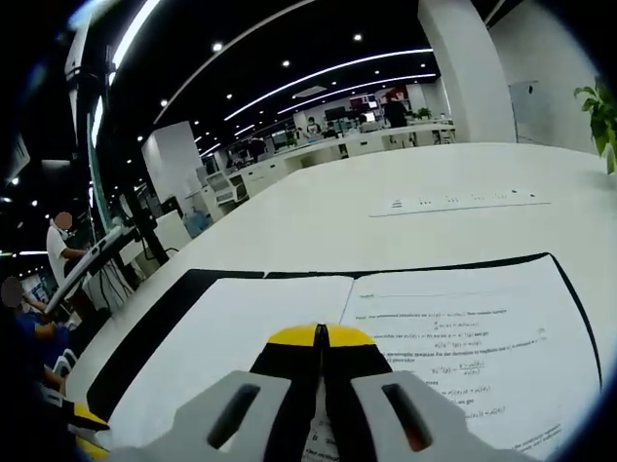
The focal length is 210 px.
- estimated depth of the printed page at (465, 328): 8 cm
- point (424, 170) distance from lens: 40 cm
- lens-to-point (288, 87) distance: 429 cm
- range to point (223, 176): 287 cm
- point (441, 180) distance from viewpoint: 31 cm
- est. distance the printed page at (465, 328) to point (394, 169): 45 cm
